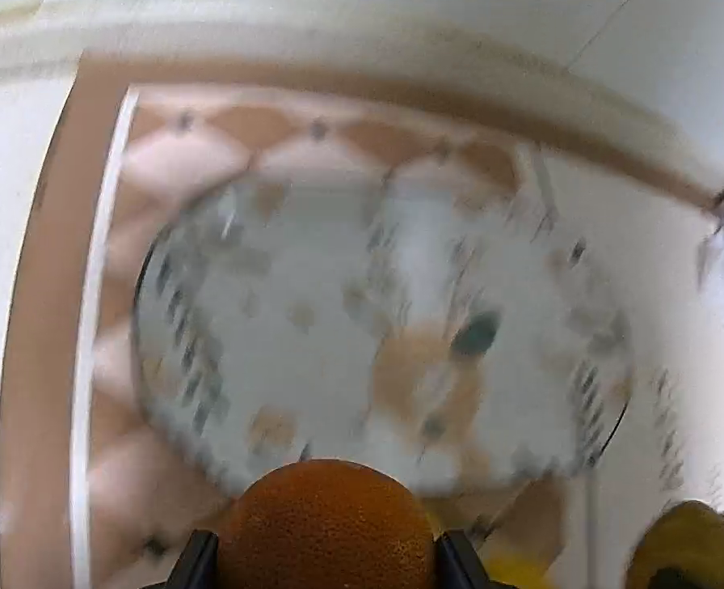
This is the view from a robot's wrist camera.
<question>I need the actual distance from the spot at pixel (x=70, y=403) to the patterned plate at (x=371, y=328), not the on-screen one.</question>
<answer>About 0.158 metres</answer>
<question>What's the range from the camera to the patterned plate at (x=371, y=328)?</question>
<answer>About 0.260 metres</answer>
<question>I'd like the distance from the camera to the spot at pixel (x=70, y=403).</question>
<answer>About 0.207 metres</answer>
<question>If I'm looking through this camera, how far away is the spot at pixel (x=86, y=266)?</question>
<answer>About 0.235 metres</answer>
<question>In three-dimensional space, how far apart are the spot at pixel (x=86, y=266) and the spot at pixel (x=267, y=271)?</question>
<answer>About 0.098 metres</answer>
